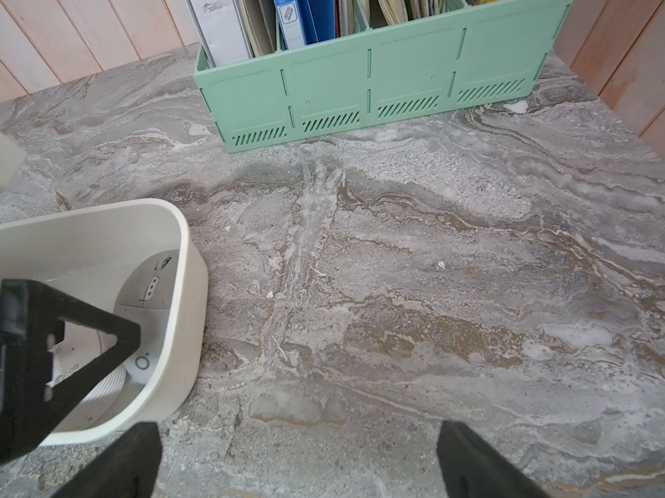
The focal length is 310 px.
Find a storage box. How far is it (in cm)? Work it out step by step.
Pixel: (464, 57)
Opposite edges: (203, 97), (559, 29)
Apparent span = √((559 - 203)² + (97 - 29)²) = 362 px
True span ≈ 32.7 cm
Distance from the camera = focal length · true span / apparent span = 310 · 32.7 / 362 = 28.0 cm
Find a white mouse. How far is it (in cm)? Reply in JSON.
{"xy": [143, 303], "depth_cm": 23.8}
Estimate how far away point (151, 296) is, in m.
0.240
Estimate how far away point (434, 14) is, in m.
0.290
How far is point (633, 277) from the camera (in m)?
0.222
